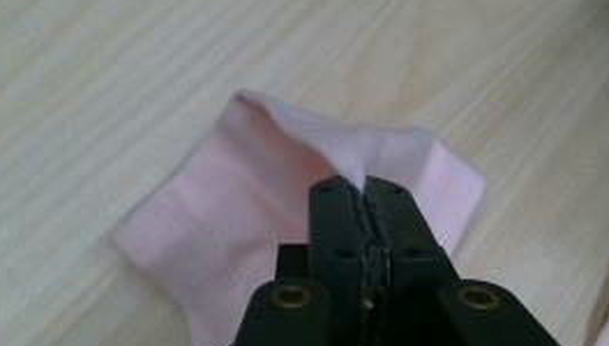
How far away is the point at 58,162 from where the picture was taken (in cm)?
16.2

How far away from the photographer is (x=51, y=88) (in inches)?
6.68

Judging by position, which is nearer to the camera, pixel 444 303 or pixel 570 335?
pixel 444 303

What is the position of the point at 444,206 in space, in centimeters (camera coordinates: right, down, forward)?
(4.7, 1.1, 16.7)

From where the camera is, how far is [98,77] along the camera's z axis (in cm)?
17.3

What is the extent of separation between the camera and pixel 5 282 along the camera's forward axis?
147 millimetres

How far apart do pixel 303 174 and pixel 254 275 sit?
35 millimetres

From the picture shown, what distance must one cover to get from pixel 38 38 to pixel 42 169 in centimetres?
4.9

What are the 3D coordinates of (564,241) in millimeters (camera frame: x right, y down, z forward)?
(94, 25, 179)

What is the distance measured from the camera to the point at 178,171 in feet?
0.535

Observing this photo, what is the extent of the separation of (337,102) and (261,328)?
0.128 meters

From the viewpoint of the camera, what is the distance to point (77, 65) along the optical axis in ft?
0.570

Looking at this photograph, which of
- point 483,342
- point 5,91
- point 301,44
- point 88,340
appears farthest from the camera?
point 301,44

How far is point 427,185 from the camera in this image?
16.5 centimetres

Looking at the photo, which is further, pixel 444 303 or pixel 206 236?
pixel 206 236

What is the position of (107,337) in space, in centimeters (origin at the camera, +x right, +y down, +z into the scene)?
(-5.8, 4.9, 14.6)

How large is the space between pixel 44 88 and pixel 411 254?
14.2 cm

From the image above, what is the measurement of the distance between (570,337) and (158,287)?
13.9 cm

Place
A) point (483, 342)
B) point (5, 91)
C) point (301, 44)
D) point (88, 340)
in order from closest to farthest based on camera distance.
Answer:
1. point (483, 342)
2. point (88, 340)
3. point (5, 91)
4. point (301, 44)

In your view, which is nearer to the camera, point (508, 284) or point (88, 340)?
point (88, 340)

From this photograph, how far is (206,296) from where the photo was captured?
0.488ft

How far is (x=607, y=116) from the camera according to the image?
20.1 cm

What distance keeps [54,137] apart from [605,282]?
0.197m
